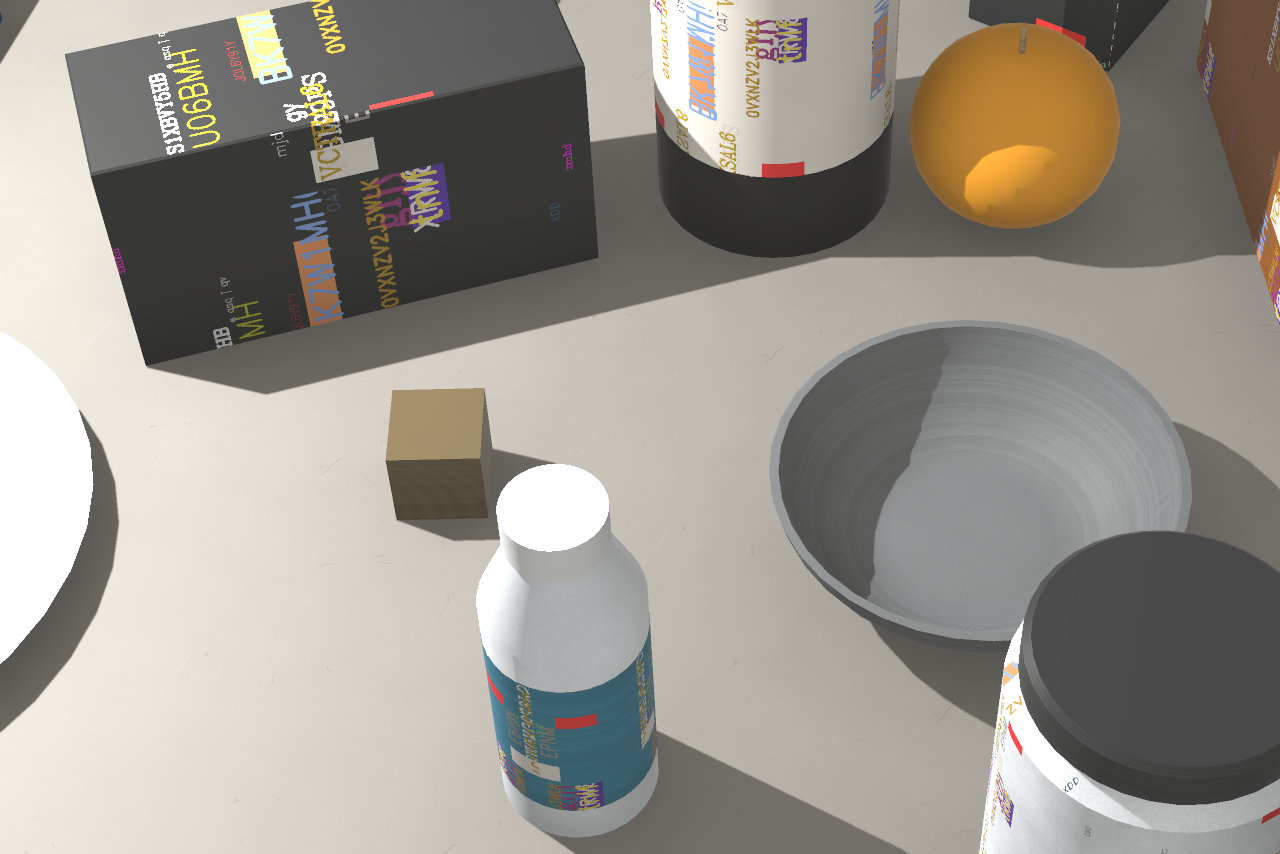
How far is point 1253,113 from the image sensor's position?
0.843m

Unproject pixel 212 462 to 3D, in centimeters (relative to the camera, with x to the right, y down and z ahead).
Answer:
(-14.7, 1.2, 80.4)

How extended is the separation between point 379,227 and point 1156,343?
277 mm

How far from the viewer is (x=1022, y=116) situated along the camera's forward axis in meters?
0.813

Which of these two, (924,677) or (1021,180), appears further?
(1021,180)

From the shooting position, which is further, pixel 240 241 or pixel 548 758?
pixel 240 241

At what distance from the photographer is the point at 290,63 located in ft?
2.620

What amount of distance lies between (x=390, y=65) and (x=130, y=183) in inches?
3.80

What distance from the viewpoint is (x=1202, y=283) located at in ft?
2.763

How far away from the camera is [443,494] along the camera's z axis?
0.774 metres

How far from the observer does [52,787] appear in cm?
71.9

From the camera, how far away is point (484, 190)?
32.33 inches

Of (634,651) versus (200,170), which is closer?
(634,651)

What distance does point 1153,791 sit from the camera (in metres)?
0.539

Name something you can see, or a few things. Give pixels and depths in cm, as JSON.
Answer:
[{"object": "block", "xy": [439, 454], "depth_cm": 76.2}, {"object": "bowl", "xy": [967, 474], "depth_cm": 78.2}]

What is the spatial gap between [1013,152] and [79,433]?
1.104ft

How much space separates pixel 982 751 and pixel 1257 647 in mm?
173

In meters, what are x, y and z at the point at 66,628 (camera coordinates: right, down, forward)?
(-0.187, 0.066, 0.759)
